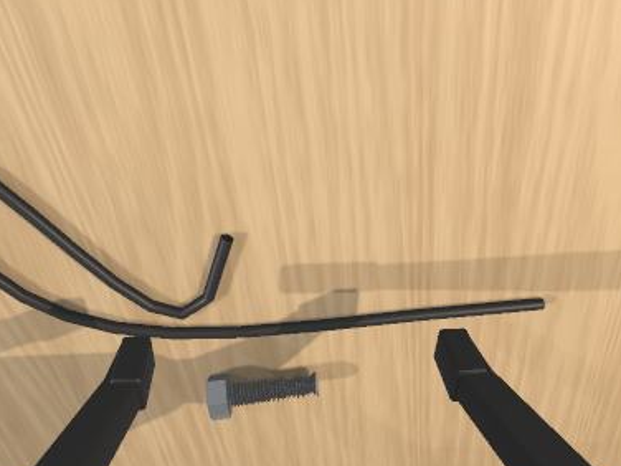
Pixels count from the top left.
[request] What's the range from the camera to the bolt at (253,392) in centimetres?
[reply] Approx. 21.0cm
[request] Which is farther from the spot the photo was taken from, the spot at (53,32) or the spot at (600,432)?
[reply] The spot at (600,432)
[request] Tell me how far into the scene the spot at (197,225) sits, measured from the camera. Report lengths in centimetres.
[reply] Approx. 18.0cm
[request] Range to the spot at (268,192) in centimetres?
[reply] Approx. 17.6cm
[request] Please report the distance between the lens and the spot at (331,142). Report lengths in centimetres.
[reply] Approx. 17.0cm
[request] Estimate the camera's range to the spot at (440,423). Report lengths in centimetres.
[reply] Approx. 24.8cm
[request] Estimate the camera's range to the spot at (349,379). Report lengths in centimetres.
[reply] Approx. 22.6cm
